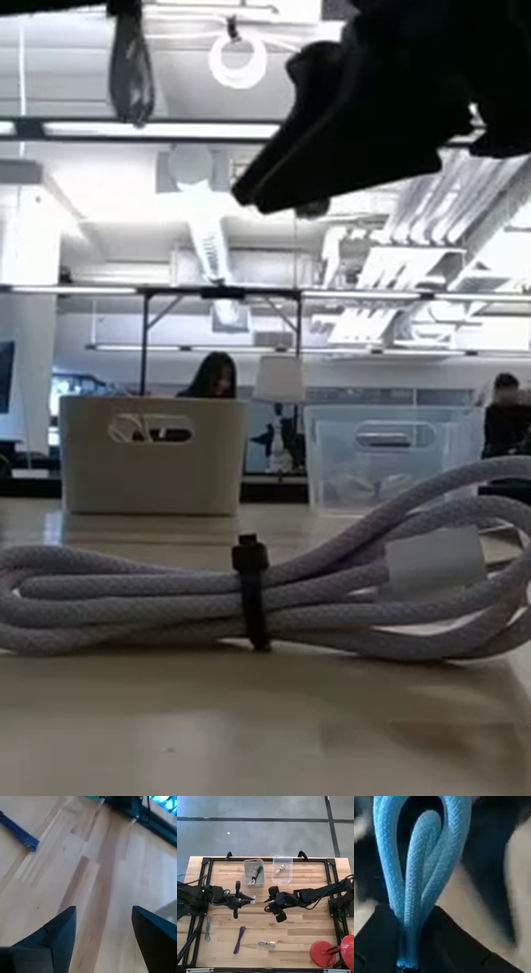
point column 514, row 933 or point column 374, row 860 nearer to camera
Answer: point column 374, row 860
How far away from the viewer does point column 530, row 837 sit?
Answer: about 0.508 m
Say the depth of point column 377, row 915.
Answer: about 0.097 m
I want to know how far point column 378, row 809 is from point column 377, row 915.
Answer: about 0.029 m
Guess how far point column 463, row 917 is from the lens.
Answer: about 0.471 m
